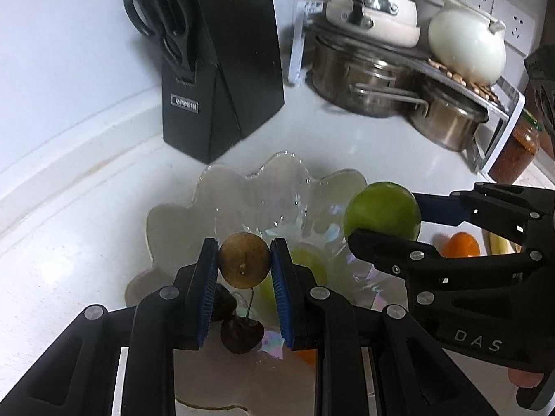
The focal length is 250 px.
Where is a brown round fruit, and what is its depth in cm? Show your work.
Location: (243, 257)
Edge pixels: (244, 232), (244, 289)
Apparent size = 289 - 232 = 57 px
Real size ~ 2.7 cm
Depth = focal length * real size / apparent size = 250 * 2.7 / 57 = 11.8 cm
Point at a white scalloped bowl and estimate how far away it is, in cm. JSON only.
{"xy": [268, 382], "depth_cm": 12.7}
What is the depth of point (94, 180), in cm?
27.2
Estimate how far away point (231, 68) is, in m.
0.235
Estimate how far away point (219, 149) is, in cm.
29.5
